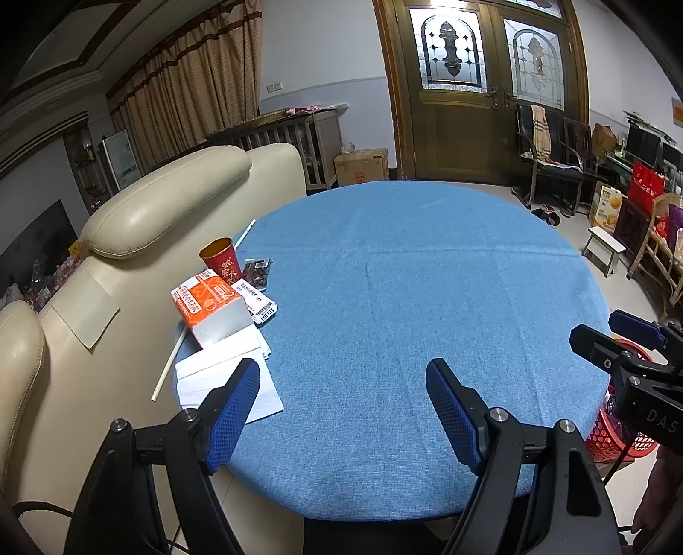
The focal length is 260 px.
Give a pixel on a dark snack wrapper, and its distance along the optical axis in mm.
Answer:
[257, 273], 483 mm

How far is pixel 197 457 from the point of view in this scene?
56mm

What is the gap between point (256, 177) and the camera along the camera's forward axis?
0.733m

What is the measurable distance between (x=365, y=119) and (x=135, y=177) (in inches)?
136.19

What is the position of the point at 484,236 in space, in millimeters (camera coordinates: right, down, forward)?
(304, -120, 485)

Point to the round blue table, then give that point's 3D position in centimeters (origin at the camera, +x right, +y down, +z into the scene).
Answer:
(406, 278), at (10.8, -2.6, 42.3)

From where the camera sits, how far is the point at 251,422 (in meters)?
0.270

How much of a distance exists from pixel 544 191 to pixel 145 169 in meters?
5.261

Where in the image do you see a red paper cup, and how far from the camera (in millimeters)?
(221, 259), 434 millimeters

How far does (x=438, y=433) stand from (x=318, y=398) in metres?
0.140

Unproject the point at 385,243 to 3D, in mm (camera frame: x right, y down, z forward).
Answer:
(89, -99, 510)

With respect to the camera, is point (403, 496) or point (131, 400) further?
point (131, 400)

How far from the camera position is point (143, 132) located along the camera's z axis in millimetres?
2447

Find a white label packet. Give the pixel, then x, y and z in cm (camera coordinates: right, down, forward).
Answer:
[258,301], at (-13.1, 1.3, 40.7)

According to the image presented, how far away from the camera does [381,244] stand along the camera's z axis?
20.02 inches

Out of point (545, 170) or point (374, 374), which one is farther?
point (545, 170)

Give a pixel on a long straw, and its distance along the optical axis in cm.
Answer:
(168, 367), 34.1 cm

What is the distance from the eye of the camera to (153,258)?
1.416ft

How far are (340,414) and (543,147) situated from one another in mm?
2844

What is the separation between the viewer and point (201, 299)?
33.8cm

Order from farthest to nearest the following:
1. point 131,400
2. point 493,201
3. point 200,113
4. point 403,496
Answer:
1. point 200,113
2. point 493,201
3. point 131,400
4. point 403,496

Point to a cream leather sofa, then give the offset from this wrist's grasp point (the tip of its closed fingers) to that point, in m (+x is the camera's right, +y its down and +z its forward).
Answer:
(141, 214), offset (-0.376, -0.185, 0.243)

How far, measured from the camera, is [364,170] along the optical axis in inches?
85.00
